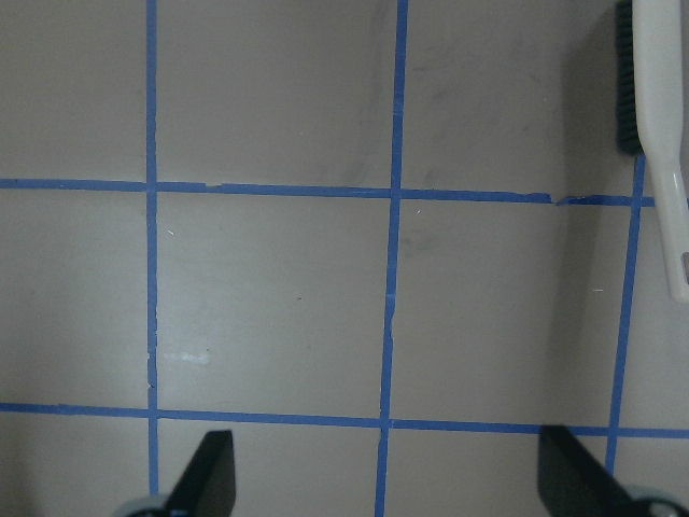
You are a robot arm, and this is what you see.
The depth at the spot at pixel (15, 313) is 51.8 centimeters.
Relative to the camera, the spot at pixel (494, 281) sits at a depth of 50.3 centimeters.
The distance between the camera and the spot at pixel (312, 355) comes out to 51.6 centimeters.
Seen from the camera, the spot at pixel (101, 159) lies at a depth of 49.6 centimeters.
